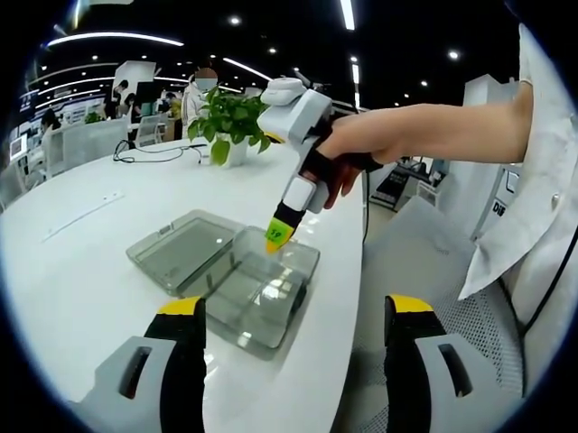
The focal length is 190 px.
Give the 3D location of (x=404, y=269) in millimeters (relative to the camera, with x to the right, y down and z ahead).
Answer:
(167, 81, 243)

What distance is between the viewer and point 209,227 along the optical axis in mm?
293

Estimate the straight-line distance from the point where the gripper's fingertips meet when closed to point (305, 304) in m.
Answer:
0.131

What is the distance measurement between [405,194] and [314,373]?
2.982 metres

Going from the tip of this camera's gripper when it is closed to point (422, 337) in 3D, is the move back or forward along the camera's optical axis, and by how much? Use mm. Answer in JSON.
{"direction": "back", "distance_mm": 59}

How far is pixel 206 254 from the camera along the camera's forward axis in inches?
9.22

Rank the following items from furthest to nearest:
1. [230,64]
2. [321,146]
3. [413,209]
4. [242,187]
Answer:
[230,64]
[242,187]
[413,209]
[321,146]

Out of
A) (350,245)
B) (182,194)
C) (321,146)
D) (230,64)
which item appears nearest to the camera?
(321,146)

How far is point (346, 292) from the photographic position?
0.858ft

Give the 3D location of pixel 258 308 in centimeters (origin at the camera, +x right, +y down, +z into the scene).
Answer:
(-4.2, 11.3, 21.0)

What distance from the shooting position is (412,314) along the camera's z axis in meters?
0.077

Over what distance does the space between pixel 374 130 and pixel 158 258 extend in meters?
0.292

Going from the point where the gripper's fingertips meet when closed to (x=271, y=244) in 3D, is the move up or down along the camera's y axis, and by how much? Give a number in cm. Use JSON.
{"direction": "up", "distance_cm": 2.7}

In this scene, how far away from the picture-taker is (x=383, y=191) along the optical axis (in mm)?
2790

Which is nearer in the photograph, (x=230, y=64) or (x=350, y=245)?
(x=350, y=245)

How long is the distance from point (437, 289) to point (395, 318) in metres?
0.158

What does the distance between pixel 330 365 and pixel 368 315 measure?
0.105m

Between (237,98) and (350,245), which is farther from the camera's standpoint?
(237,98)

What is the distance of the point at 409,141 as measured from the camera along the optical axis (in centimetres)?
15.0

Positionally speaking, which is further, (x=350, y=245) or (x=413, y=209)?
(x=350, y=245)

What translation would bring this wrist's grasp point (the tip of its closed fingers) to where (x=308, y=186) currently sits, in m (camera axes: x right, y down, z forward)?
(0.010, -0.085, 0.057)

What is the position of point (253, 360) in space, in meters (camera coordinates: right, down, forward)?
(-0.041, 0.148, 0.149)

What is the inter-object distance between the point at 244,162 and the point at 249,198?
1.138 feet

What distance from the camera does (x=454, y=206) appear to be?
5.581ft

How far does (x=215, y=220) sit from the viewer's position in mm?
305

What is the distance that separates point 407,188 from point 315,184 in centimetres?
290.6

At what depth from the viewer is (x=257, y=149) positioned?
109.5 cm
